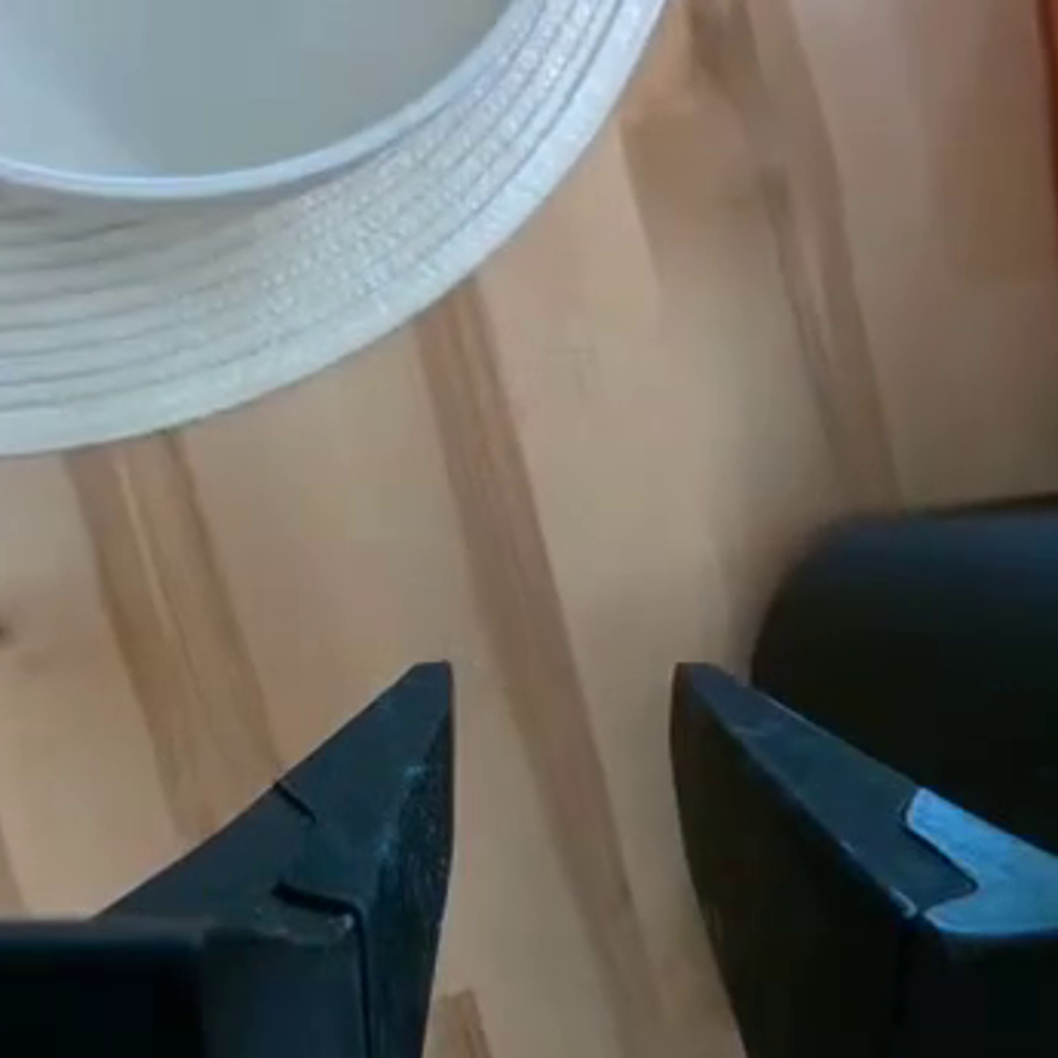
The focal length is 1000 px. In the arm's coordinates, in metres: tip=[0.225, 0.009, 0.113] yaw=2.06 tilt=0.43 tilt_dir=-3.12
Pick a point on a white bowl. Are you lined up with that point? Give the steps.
White bowl: pixel (90, 96)
Going straight down, the gripper lands at: (426, 644)
Offset right in the picture ~ -0.074 m
Offset up in the picture ~ 0.119 m
Picture right, in the arm's axes = (cos(yaw), sin(yaw)) = (cos(2.06), sin(2.06)) = (-0.470, 0.883)
Picture up, in the arm's axes = (-sin(yaw), cos(yaw)) = (-0.883, -0.470)
Move = offset right * picture right + offset up * picture up = -0.074 * (-0.470, 0.883) + 0.119 * (-0.883, -0.470) = (-0.070, -0.121) m
Target = tip + move = (0.225, 0.009) + (-0.070, -0.121) = (0.155, -0.112) m
Length of the move = sqrt((-0.070)**2 + (-0.121)**2) = 0.140 m
Lined up (within 0.02 m)? 0.140 >= 0.02, so no
